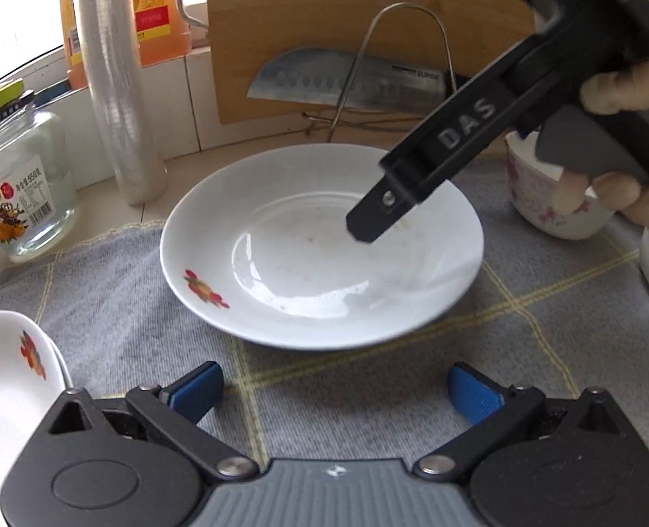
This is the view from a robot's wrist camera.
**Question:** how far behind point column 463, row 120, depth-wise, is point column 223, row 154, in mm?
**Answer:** 240 mm.

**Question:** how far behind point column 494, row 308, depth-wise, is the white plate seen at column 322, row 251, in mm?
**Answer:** 32 mm.

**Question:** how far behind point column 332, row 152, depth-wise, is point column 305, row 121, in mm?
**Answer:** 109 mm.

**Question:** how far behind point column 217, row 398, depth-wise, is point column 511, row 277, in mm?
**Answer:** 65 mm.

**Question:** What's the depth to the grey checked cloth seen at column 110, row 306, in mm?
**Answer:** 179 mm.

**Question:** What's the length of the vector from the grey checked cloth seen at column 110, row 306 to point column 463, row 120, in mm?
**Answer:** 206 mm.

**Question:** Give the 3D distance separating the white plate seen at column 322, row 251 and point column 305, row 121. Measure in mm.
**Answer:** 218 mm.

